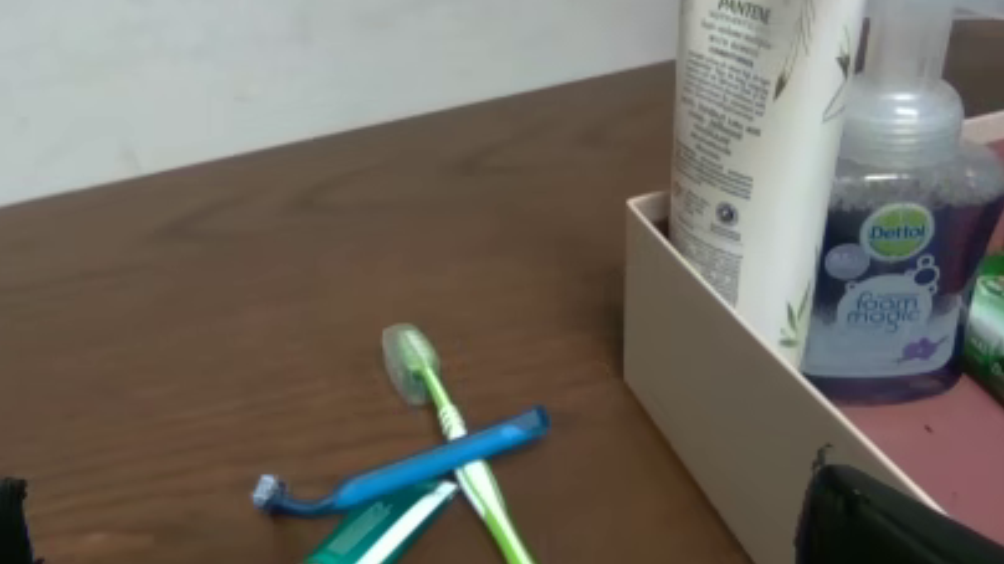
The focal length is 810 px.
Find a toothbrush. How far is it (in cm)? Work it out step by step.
Location: (518, 433)
Edge pixels: (256, 505), (543, 434)
Size in the image = √((543 - 256)² + (505 - 434)²) = 296 px
True size ≈ 11.7 cm
Depth = focal length × true size / size in the image = 810 × 11.7 / 296 = 32.0 cm
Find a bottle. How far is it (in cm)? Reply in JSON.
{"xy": [920, 192], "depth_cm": 27.3}
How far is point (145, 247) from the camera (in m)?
0.521
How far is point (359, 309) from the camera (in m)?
0.434
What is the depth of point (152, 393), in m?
0.395
